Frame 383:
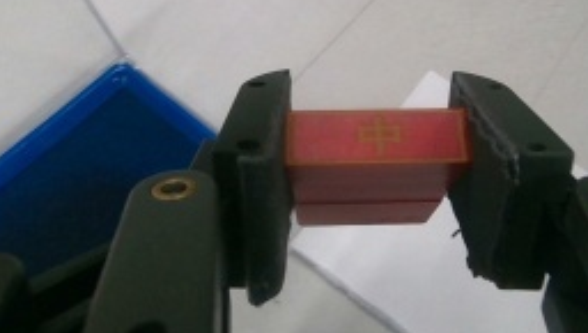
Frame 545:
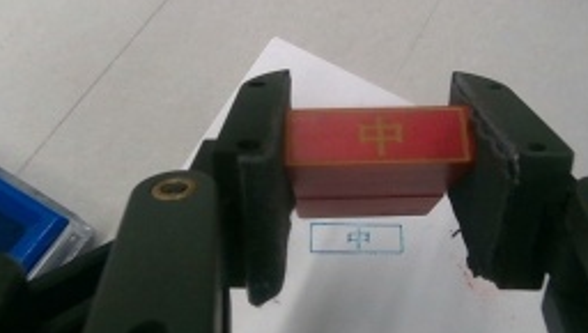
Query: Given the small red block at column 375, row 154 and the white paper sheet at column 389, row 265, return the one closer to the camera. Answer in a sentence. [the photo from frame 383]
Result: The small red block is closest.
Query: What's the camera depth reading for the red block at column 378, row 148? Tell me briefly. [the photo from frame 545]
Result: Roughly 9.4 centimeters from the viewpoint.
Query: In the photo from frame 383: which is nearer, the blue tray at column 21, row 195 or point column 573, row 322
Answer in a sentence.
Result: It's point column 573, row 322.
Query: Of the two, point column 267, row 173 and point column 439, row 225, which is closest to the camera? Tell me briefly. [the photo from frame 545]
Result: Point column 267, row 173.
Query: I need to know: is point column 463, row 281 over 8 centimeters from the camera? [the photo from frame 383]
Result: yes
